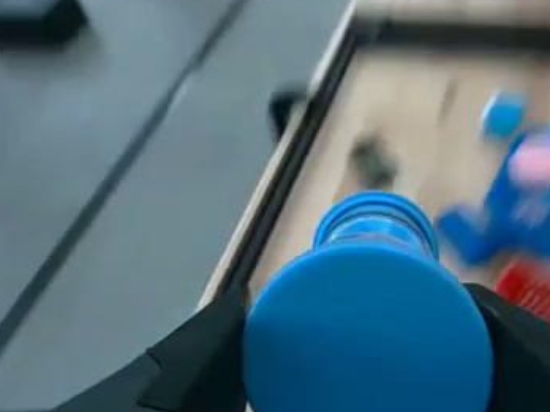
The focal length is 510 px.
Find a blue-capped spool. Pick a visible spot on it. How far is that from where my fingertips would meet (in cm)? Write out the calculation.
Where the fingertips would meet: pixel (358, 305), depth ≈ 11.0 cm
Blue-capped spool: pixel (367, 352), depth ≈ 8.2 cm
Ahead = object depth − fingertip depth = 8.2 − 11.0 = -2.8 cm
Right of the fingertips ≈ -0.1 cm
Down from the fingertips ≈ 0.3 cm
Straight-line distance = √(ahead² + right² + down²) = √((-2.8)² + (-0.1)² + 0.3²) = 2.8 cm
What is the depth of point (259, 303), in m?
0.083
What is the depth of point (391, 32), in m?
0.710
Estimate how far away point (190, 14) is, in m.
2.522
